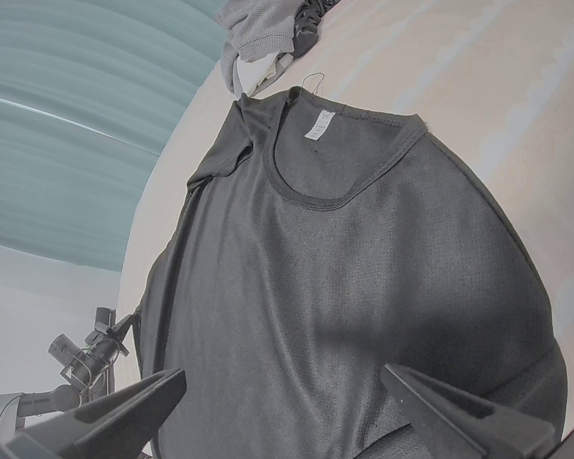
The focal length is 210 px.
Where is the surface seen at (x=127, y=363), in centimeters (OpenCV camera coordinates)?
(-50.9, 40.8, 49.4)

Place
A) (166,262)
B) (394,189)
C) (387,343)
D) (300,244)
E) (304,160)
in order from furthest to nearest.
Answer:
(166,262), (304,160), (300,244), (394,189), (387,343)

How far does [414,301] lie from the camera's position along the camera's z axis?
0.09 meters

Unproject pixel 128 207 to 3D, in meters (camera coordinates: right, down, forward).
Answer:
(-1.443, -0.247, 1.700)

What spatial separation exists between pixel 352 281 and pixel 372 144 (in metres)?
0.10

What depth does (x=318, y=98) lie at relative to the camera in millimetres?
205

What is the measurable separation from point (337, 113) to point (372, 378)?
0.654 feet

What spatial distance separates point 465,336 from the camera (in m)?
0.07

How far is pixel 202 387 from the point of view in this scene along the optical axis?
0.614ft

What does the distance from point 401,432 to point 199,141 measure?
0.60 m

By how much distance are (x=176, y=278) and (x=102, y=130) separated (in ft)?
5.38

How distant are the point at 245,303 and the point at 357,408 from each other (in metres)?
0.12

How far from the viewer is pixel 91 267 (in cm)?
191.1

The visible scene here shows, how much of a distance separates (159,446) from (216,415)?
10.58 inches

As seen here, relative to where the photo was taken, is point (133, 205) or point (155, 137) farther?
point (133, 205)

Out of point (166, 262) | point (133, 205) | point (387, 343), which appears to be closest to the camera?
point (387, 343)

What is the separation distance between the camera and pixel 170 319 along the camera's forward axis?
30.1 centimetres

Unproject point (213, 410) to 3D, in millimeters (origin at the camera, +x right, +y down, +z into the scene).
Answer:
(-75, 182, 164)

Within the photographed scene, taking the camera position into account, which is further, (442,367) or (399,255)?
(399,255)

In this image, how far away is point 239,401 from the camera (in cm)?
14.6

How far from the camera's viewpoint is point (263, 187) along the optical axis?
0.704 feet

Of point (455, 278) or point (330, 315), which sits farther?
point (330, 315)

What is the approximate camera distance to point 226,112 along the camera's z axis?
1.395 ft
